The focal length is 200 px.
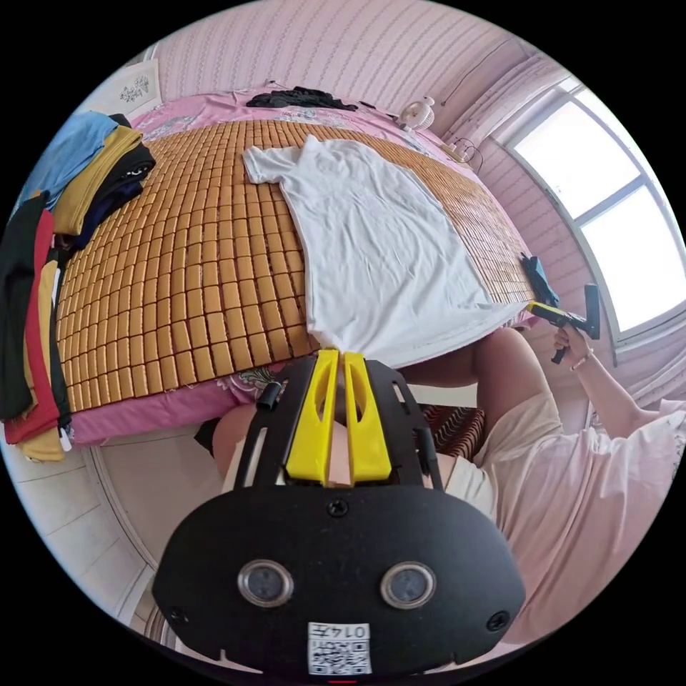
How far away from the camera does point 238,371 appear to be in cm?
23.8

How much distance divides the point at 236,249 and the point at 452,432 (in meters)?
0.563

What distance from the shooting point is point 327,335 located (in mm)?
270

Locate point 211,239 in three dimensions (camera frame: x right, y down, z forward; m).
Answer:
(-0.217, -0.179, 0.255)

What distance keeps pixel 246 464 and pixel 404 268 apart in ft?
1.324

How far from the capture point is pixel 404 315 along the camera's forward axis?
34.2 centimetres

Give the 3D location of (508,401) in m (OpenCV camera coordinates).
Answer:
(0.381, 0.119, 0.373)

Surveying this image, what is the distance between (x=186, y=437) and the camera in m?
0.566

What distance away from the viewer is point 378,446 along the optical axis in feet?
0.225

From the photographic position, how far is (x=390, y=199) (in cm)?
43.8

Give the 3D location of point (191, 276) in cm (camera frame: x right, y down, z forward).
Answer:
(-22.6, -10.8, 23.4)

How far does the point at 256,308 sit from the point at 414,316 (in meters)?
0.262

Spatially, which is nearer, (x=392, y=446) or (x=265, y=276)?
(x=392, y=446)

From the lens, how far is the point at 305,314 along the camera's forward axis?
0.925 ft

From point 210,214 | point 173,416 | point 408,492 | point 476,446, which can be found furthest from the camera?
point 476,446

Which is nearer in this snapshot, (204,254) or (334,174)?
(204,254)

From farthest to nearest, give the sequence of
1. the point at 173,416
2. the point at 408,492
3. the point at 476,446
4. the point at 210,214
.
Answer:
the point at 476,446 → the point at 210,214 → the point at 173,416 → the point at 408,492

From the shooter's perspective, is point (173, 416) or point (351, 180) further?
point (351, 180)

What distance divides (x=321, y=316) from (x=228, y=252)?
184 millimetres

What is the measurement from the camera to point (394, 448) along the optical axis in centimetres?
6.8

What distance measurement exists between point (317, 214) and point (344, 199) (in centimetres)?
9.8

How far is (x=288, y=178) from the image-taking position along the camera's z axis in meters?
0.332

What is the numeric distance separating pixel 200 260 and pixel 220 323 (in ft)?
0.376
